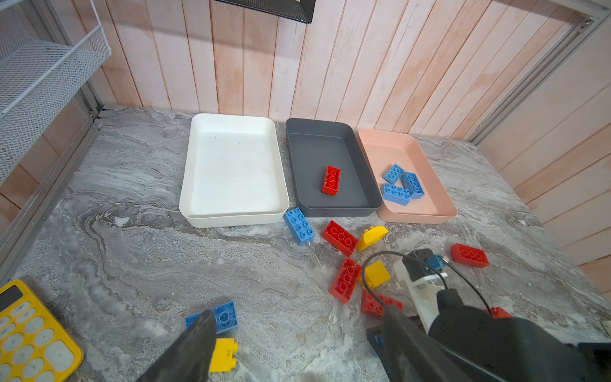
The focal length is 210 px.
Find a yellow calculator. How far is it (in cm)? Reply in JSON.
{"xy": [52, 349], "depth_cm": 24.7}
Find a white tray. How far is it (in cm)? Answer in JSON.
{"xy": [234, 186], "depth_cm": 44.4}
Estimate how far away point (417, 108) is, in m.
0.690
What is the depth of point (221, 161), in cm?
47.5
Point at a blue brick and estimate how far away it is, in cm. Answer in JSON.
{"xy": [302, 231], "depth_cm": 39.4}
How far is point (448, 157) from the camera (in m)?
0.687
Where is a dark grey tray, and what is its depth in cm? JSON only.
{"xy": [323, 144], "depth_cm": 58.7}
